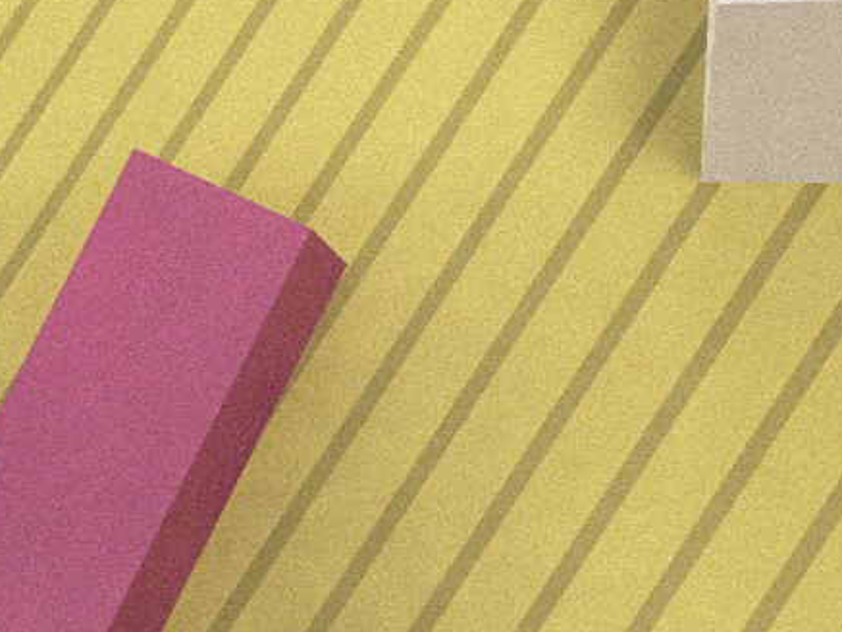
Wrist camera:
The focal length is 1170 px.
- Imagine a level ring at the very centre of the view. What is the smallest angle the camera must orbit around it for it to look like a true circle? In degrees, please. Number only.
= 17
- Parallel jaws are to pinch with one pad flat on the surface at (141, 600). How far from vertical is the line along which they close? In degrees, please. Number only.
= 90
